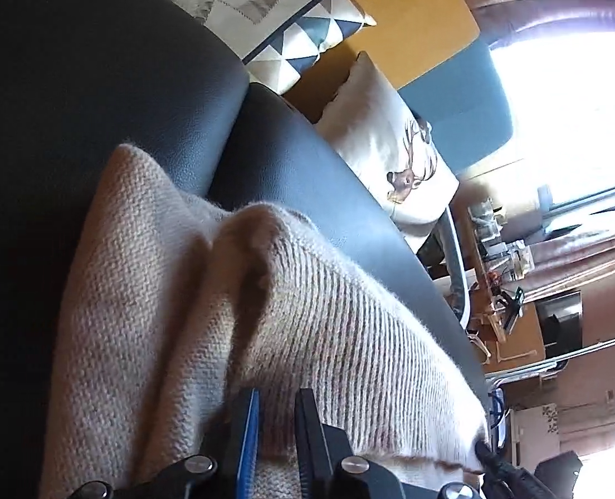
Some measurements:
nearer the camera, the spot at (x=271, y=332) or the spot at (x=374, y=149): The spot at (x=271, y=332).
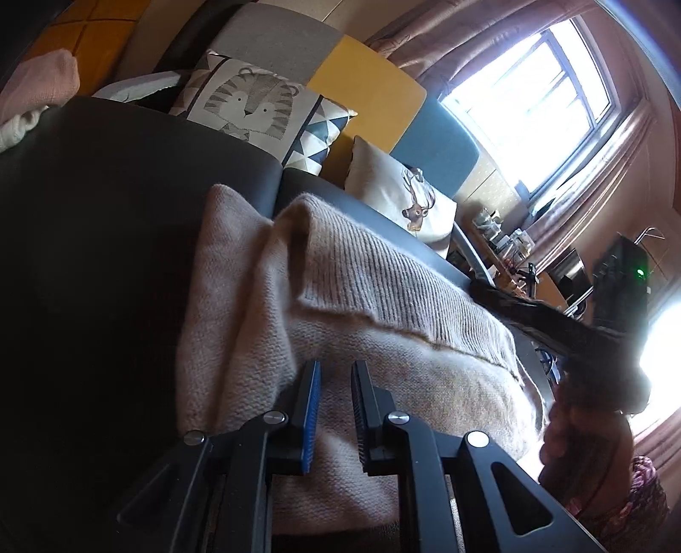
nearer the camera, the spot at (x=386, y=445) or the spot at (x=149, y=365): The spot at (x=386, y=445).
